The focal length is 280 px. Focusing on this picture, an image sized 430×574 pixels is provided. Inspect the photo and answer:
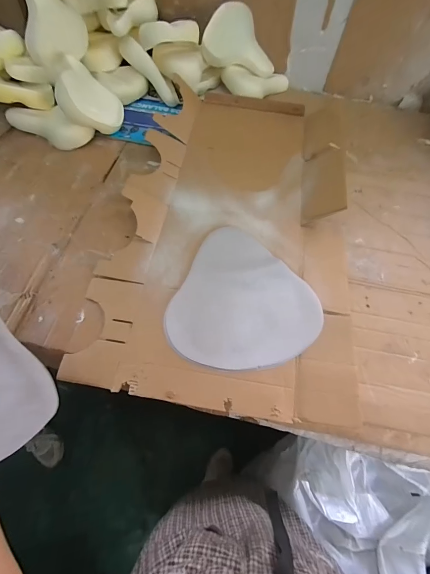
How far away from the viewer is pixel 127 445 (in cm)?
111.4

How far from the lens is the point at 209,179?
2.716 feet

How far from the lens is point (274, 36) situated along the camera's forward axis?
98.8 centimetres

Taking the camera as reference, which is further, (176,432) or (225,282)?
(176,432)

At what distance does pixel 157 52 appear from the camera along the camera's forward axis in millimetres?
960

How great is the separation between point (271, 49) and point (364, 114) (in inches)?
16.11

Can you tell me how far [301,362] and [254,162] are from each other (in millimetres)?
596

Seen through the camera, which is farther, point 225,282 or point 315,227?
point 315,227

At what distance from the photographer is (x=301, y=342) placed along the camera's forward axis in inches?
23.80

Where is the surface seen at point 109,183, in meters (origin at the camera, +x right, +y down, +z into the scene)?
(-0.302, -0.295, 0.811)

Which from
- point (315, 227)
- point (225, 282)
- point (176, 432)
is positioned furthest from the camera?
point (176, 432)

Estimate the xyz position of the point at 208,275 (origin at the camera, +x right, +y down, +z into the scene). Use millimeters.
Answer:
(-15, -26, 619)

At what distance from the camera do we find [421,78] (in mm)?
944

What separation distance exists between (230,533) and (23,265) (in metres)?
0.697

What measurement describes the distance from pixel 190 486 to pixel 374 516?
2.243 ft

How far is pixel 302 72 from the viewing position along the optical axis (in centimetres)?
103.4

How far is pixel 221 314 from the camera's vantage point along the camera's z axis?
0.619m

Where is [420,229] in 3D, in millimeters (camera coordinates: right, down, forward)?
(558, -156, 772)

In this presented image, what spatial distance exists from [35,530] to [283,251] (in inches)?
46.43

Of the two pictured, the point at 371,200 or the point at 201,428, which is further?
the point at 201,428

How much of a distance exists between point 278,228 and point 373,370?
0.398 m

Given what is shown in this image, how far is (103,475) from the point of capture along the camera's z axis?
1.055 metres

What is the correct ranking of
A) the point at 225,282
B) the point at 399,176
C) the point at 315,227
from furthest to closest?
1. the point at 399,176
2. the point at 315,227
3. the point at 225,282
